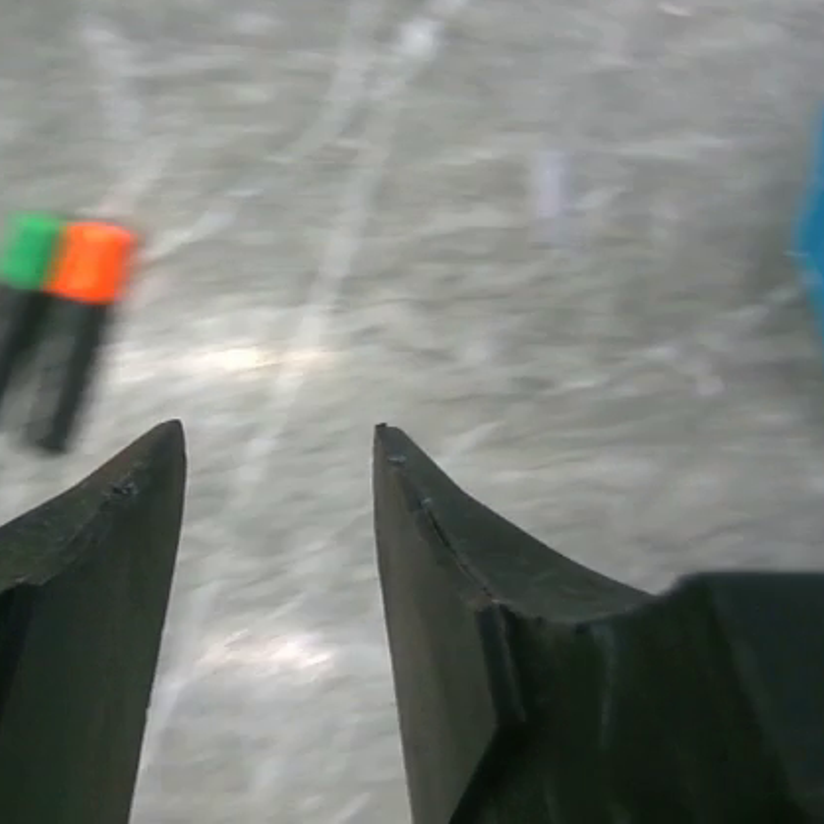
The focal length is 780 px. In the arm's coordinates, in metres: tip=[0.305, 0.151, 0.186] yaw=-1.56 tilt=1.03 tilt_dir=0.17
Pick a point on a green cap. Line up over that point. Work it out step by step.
Green cap: pixel (26, 248)
Spot straight below the gripper: (403, 447)
Offset right in the picture ~ -0.165 m
Offset up in the picture ~ 0.089 m
Picture right, in the arm's axes = (cos(yaw), sin(yaw)) = (cos(-1.56), sin(-1.56)) = (0.011, -1.000)
Picture up, in the arm's axes = (-sin(yaw), cos(yaw)) = (1.000, 0.011)
Move = offset right * picture right + offset up * picture up = -0.165 * (0.011, -1.000) + 0.089 * (1.000, 0.011) = (0.087, 0.166) m
Goal = tip + move = (0.305, 0.151) + (0.087, 0.166) = (0.392, 0.317) m
Length of the move = sqrt(0.087**2 + 0.166**2) = 0.187 m
Lined up already (within 0.02 m)? 0.187 >= 0.02, so no
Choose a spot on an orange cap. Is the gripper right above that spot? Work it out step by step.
Orange cap: pixel (97, 248)
Spot straight below the gripper: (403, 447)
Offset right in the picture ~ -0.129 m
Offset up in the picture ~ 0.086 m
Picture right, in the arm's axes = (cos(yaw), sin(yaw)) = (cos(-1.56), sin(-1.56)) = (0.011, -1.000)
Picture up, in the arm's axes = (-sin(yaw), cos(yaw)) = (1.000, 0.011)
Move = offset right * picture right + offset up * picture up = -0.129 * (0.011, -1.000) + 0.086 * (1.000, 0.011) = (0.085, 0.130) m
Goal = tip + move = (0.305, 0.151) + (0.085, 0.130) = (0.390, 0.281) m
Length of the move = sqrt(0.085**2 + 0.130**2) = 0.155 m
Lined up (within 0.02 m)? 0.155 >= 0.02, so no
